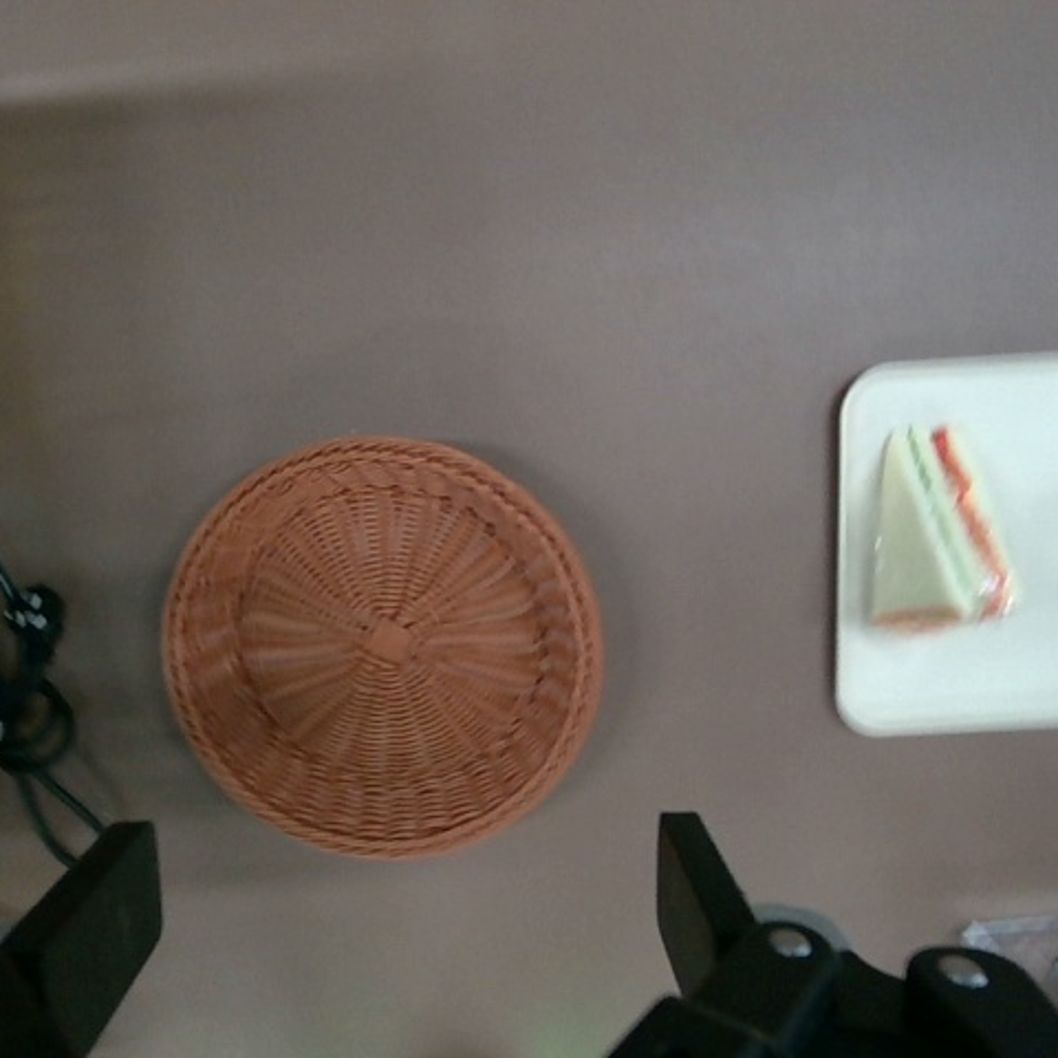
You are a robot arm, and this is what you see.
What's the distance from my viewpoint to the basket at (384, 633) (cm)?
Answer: 61.3
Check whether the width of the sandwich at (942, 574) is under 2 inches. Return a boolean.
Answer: false
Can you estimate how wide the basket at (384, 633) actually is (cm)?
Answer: 29.1
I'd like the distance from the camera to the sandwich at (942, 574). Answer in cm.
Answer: 52.6
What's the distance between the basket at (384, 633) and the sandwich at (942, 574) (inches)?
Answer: 14.6
